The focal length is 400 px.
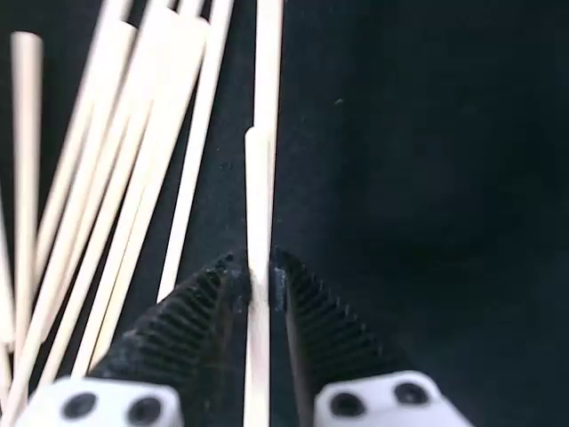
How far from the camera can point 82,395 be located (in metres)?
0.075

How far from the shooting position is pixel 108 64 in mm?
139

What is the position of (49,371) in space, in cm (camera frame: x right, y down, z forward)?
(-9.9, 7.1, 17.5)

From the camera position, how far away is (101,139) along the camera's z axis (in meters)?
0.148

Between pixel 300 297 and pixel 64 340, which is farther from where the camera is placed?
pixel 64 340

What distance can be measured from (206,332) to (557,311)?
16.3cm

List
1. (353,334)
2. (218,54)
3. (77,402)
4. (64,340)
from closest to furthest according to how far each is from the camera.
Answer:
1. (77,402)
2. (353,334)
3. (218,54)
4. (64,340)

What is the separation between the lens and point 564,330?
0.181 metres

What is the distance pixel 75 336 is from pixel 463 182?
171mm

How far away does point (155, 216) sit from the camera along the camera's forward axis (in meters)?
0.158

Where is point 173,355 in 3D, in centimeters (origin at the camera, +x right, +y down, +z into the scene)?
(-2.3, 3.2, 8.8)

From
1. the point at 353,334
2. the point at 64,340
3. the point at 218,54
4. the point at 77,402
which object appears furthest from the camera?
the point at 64,340

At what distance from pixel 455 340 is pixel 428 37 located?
12.6 cm

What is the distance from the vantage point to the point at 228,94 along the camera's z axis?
0.145 meters

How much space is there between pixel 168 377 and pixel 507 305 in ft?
0.501

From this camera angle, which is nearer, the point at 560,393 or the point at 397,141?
the point at 397,141

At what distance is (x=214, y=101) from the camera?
0.145m

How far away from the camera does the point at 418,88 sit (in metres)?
0.146

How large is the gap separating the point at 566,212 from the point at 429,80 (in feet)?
0.262

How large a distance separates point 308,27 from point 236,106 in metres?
0.036

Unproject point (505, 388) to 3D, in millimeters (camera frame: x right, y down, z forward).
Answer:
(105, 84, 189)

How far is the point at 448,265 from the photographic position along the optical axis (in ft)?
0.552

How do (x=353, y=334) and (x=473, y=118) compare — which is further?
(x=473, y=118)
